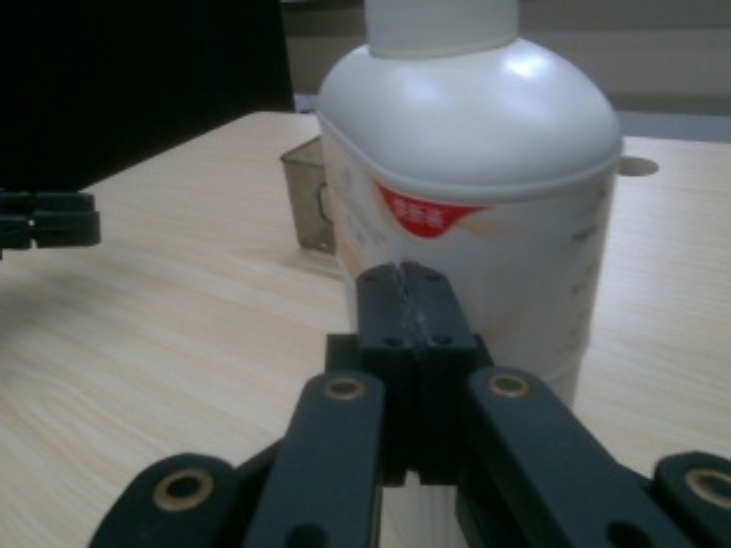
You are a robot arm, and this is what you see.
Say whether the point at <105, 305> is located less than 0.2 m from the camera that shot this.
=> no
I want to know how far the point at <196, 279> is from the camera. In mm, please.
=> 398 mm
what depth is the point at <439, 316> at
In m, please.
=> 0.085 m
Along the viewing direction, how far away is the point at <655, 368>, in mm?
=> 276 mm
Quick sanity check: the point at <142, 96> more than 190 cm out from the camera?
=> no
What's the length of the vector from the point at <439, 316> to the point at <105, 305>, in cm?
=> 36.2 cm
